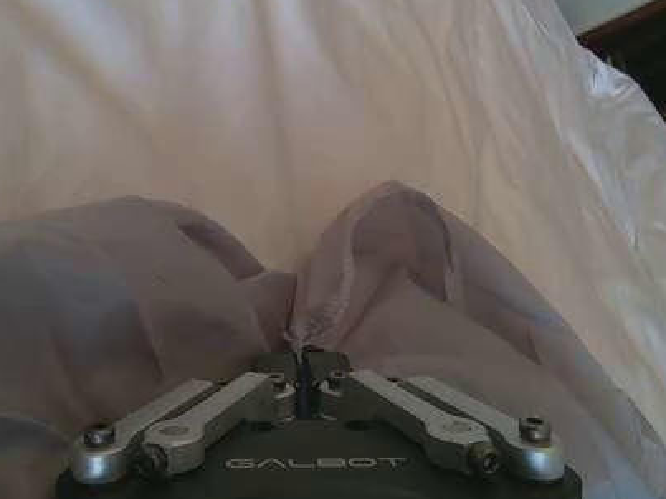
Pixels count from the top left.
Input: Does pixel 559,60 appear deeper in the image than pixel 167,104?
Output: Yes
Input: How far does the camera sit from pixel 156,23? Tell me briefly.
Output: 23.4 cm or so.
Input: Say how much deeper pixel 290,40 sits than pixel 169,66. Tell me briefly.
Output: 7.7 cm behind.
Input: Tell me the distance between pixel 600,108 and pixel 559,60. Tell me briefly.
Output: Estimated: 45.9 cm.
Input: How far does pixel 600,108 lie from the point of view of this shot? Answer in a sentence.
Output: I'd estimate 144.8 cm.
